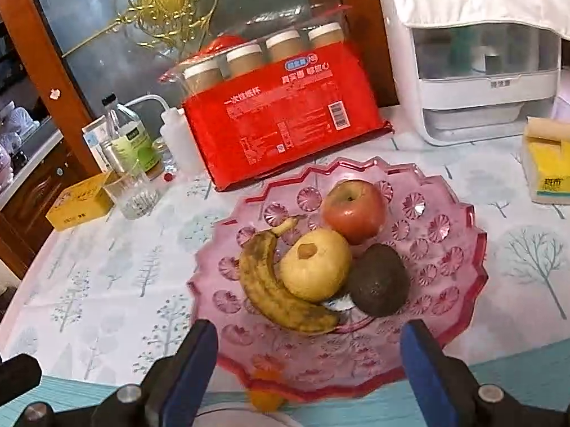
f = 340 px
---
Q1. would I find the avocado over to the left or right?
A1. right

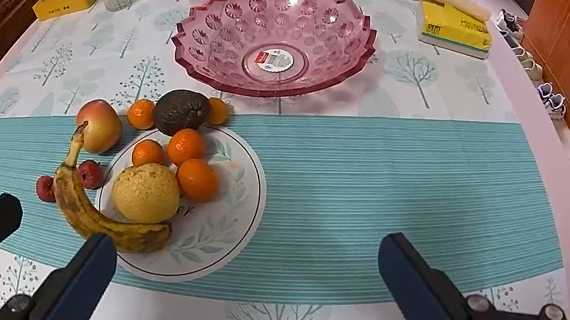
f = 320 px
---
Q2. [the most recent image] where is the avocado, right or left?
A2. left

